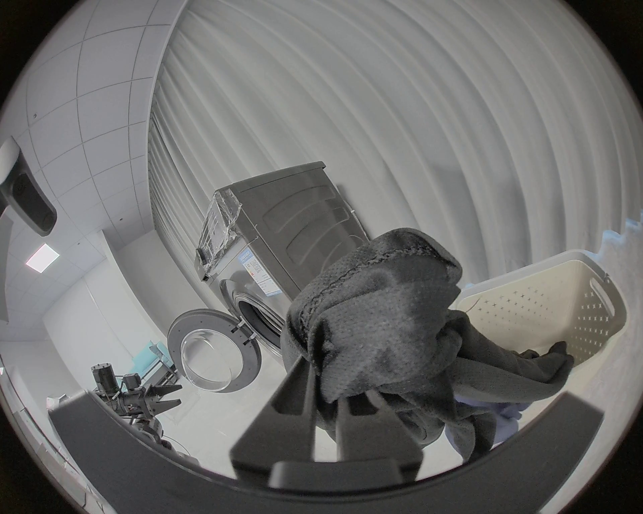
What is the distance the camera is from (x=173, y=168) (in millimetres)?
1339

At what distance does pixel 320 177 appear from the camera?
527 mm

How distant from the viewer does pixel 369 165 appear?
0.668 m

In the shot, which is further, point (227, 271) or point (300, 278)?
point (227, 271)

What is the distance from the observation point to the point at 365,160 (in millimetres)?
667

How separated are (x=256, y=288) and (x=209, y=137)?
1182 millimetres

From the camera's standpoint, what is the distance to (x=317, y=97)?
57.1cm

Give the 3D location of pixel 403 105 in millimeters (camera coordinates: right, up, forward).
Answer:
(289, 536, 459)

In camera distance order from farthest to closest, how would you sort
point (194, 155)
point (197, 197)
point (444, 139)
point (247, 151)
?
point (197, 197), point (194, 155), point (247, 151), point (444, 139)

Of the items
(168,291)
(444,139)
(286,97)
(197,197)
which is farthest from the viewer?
(168,291)

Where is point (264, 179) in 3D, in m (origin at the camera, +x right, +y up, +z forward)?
(-0.132, 0.180, 0.372)

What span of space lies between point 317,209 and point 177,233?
2847 mm

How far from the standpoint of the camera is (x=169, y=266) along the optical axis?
131.15 inches

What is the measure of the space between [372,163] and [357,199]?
0.533ft

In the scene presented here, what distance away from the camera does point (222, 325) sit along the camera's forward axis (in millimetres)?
647

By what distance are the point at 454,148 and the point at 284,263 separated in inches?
24.56

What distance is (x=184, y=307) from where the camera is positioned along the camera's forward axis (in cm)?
322.6

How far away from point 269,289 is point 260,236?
115 millimetres

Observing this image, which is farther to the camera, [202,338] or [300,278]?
[202,338]

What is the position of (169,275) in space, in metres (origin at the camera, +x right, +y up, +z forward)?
(-3.573, -0.442, 3.264)

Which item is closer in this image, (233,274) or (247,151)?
(233,274)

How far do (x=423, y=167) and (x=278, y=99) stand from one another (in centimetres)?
68.8

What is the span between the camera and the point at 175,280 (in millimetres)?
3320
